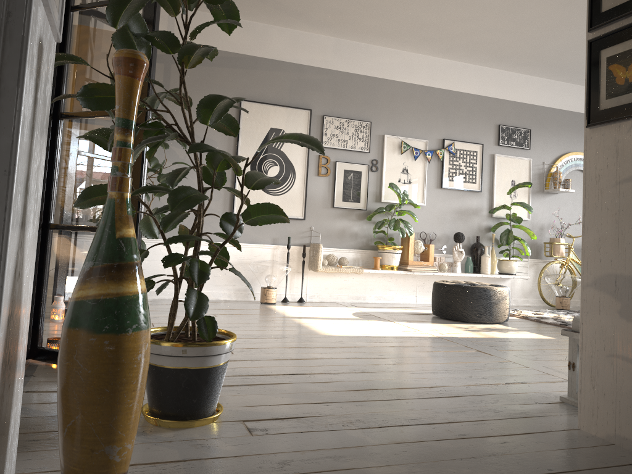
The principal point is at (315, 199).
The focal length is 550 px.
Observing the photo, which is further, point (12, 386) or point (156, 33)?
point (156, 33)

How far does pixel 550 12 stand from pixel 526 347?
3282 millimetres

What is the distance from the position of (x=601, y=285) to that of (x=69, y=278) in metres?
2.33

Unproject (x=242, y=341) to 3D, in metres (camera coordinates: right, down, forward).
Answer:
(-0.47, 0.90, 3.48)

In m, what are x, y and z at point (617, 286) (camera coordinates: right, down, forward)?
(1.11, 0.32, 2.00)

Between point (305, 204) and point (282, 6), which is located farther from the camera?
point (305, 204)

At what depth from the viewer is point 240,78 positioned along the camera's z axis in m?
5.85

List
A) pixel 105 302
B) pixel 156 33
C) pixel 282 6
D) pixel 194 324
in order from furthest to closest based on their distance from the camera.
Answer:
1. pixel 282 6
2. pixel 194 324
3. pixel 156 33
4. pixel 105 302

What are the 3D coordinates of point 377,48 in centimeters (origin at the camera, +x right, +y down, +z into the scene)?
(72, -178, 644)

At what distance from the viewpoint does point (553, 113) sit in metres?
7.30

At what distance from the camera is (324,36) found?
6213 mm

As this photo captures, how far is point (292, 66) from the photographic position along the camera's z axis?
6.06m

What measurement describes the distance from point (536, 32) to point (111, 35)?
467cm

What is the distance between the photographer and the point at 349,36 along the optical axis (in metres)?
6.21

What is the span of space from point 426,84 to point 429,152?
84 centimetres

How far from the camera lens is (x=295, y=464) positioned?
1.62 meters

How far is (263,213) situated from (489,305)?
11.7 feet

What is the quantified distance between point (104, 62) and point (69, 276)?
1.05 meters

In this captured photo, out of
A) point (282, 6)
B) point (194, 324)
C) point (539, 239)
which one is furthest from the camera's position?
point (539, 239)

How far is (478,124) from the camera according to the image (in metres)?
6.87

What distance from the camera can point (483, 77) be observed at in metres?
6.94

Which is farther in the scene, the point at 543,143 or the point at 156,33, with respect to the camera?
the point at 543,143

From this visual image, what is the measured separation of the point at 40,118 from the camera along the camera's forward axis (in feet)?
4.53
